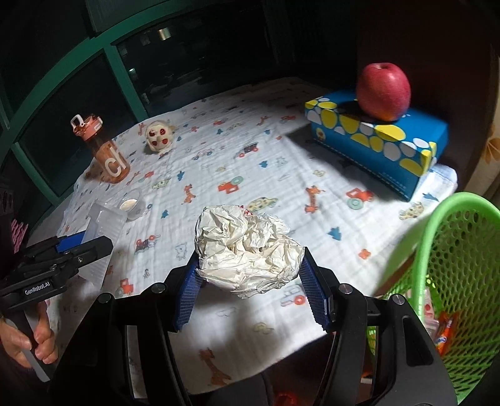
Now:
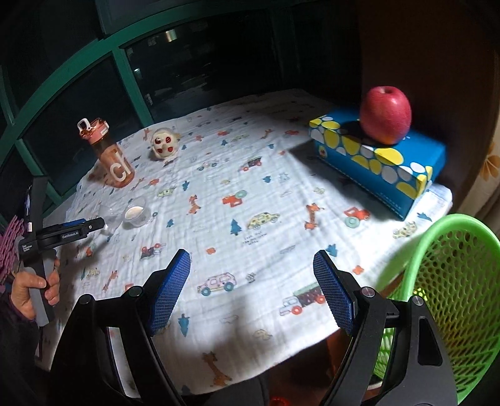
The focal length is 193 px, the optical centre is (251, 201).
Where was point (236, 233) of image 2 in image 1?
hidden
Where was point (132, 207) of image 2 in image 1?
[126, 200]
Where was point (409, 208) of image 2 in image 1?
[414, 187]
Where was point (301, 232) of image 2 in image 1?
[301, 216]
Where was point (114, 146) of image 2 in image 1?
[109, 142]
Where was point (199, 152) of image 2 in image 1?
[195, 143]
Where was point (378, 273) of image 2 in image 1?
[386, 257]
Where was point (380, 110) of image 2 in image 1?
[377, 84]
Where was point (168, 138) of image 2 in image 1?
[162, 130]
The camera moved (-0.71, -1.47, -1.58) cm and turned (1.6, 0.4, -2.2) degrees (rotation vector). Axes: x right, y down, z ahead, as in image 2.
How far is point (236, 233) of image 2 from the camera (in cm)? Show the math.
In image 1: hidden, so can't triangulate
Depth by eye ≈ 28.8 cm
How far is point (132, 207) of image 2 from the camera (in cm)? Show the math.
In image 1: (126, 200)
Lens distortion: too large to triangulate
Depth by eye ≈ 35.3 cm
